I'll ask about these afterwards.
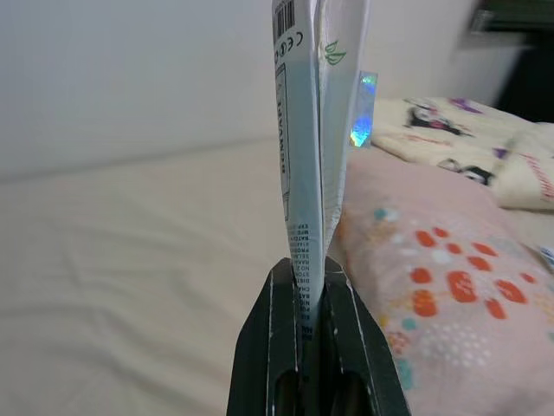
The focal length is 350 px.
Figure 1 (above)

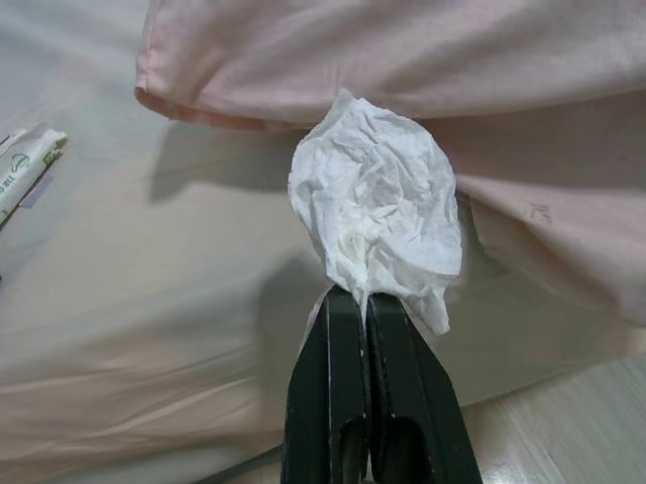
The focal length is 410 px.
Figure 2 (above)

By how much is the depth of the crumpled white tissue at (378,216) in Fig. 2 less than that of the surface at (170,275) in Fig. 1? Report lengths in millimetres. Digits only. 465
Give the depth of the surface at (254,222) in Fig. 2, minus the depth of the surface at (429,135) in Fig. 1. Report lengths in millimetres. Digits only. -871
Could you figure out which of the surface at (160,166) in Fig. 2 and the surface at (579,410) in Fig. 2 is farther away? surface at (579,410) in Fig. 2
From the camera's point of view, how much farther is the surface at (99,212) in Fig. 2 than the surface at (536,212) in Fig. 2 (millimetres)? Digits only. 60
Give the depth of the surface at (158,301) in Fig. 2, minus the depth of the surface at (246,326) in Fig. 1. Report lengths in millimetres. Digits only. 126
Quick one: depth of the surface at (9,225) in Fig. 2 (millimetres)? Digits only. 235
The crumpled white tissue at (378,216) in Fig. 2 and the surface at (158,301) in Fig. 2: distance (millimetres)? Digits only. 135
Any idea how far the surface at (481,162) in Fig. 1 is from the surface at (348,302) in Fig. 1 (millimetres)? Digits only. 1040
